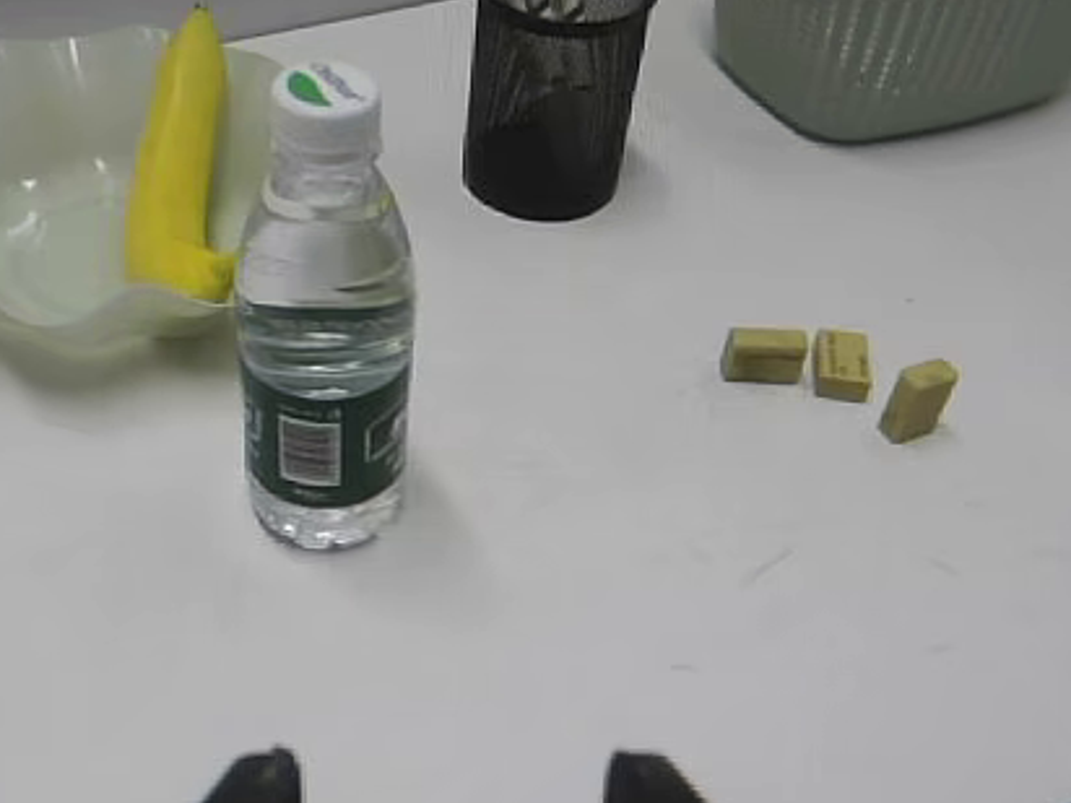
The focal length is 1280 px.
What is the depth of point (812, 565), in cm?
47.5
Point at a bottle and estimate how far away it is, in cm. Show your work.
Position in the image: (328, 344)
Edge pixels: (235, 306), (414, 306)
Size in pixels = 414 - 235 = 179 px
Actual size ≈ 5.6 cm
Depth = focal length * actual size / size in pixels = 1280 * 5.6 / 179 = 40.0 cm
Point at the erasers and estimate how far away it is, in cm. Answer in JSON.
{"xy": [840, 375], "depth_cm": 53.2}
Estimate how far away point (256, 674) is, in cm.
42.9
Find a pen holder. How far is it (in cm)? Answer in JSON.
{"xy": [557, 87], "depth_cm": 57.0}
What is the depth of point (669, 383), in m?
0.54
